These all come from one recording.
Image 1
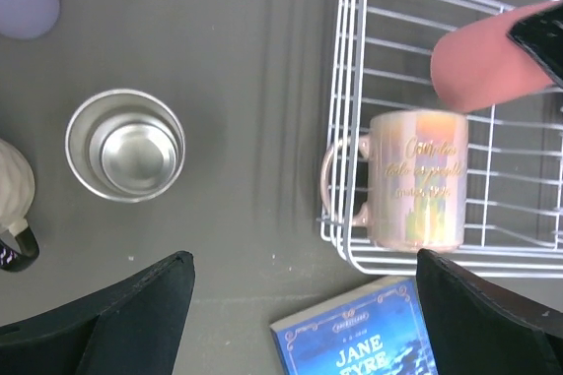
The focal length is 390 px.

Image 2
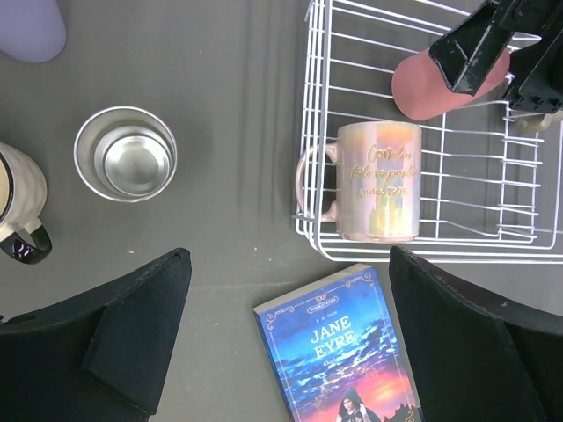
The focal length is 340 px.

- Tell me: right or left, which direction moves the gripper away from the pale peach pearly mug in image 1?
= left
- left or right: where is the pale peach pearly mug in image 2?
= right
